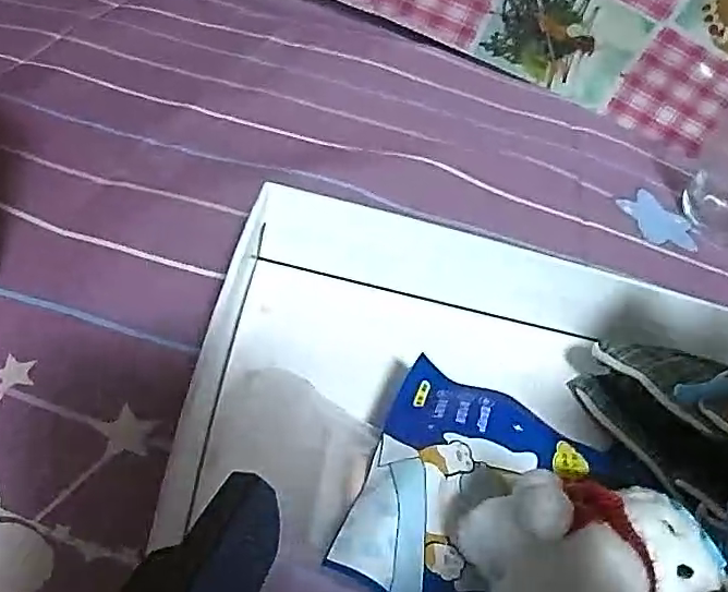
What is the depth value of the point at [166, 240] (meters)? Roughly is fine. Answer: About 0.28 meters
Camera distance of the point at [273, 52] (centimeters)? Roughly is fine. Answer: About 44 centimeters
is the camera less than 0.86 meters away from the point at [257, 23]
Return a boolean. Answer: True
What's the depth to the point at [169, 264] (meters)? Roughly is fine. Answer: About 0.27 meters
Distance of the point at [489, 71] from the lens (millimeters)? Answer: About 517 millimeters
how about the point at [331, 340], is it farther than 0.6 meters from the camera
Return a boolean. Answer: False
